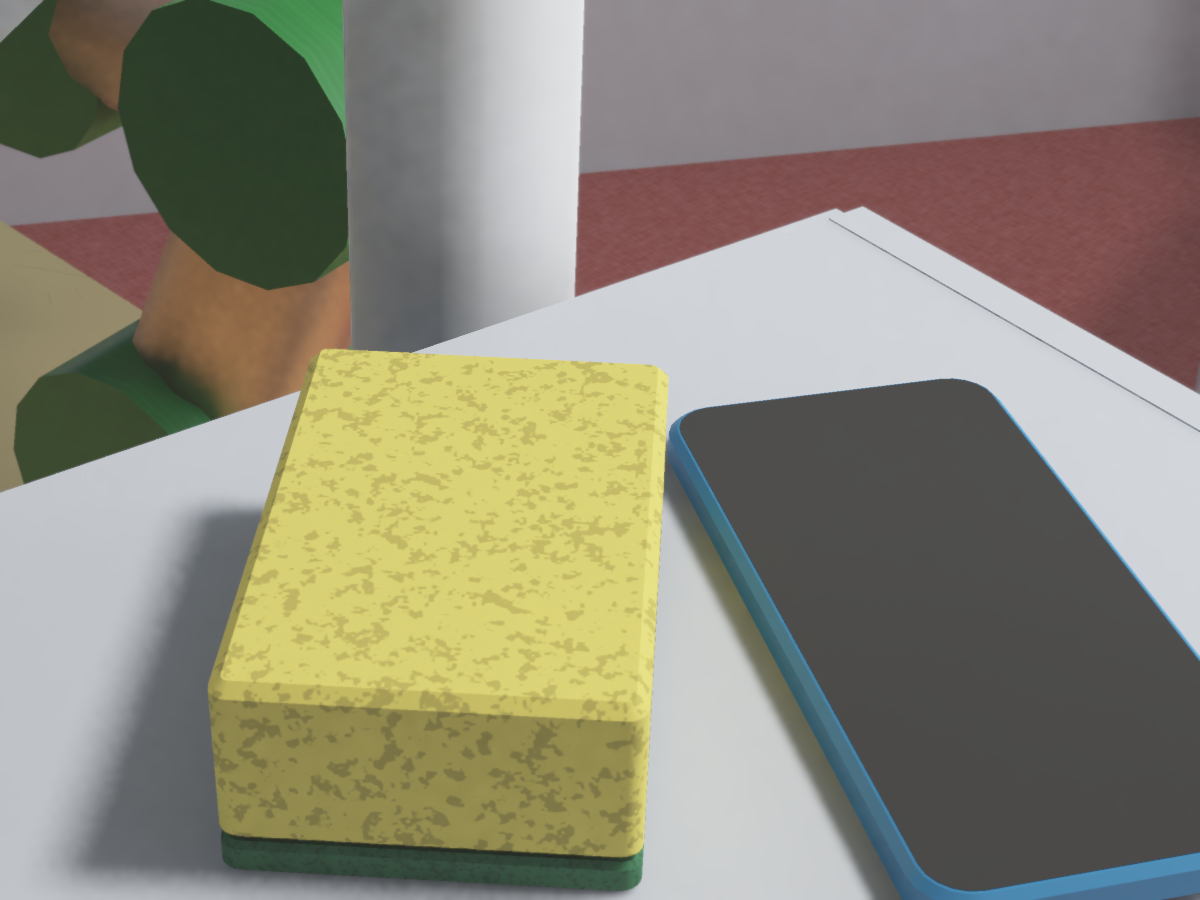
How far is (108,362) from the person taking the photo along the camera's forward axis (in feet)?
2.68

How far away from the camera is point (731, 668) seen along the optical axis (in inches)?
15.67

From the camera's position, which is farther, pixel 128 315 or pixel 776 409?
pixel 128 315

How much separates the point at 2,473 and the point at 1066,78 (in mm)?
2549

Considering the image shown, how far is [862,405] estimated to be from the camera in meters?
0.46

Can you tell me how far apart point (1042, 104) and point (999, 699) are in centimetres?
305.6

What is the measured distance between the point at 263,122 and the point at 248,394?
0.431 feet

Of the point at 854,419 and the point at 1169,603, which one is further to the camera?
the point at 854,419

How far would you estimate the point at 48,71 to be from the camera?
89.5 centimetres

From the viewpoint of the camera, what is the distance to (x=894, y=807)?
1.170 feet

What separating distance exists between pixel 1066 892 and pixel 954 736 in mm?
36

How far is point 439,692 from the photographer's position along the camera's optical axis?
0.33 metres

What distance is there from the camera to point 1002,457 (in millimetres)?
442

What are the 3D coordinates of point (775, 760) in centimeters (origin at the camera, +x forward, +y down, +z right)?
(37.8, 5.1, 2.9)

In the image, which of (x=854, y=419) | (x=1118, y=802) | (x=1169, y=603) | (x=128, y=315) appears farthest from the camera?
(x=128, y=315)

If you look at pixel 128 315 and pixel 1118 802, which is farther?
pixel 128 315

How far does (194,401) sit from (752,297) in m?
0.35

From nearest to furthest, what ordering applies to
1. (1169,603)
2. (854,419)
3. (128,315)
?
(1169,603) < (854,419) < (128,315)

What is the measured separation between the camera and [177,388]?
31.87 inches

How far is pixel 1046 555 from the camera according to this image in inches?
16.32

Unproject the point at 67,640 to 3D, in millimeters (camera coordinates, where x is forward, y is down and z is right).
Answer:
(400, 33, -93)

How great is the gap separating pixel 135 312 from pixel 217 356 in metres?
0.36

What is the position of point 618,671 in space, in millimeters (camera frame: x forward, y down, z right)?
(338, 33, 3)
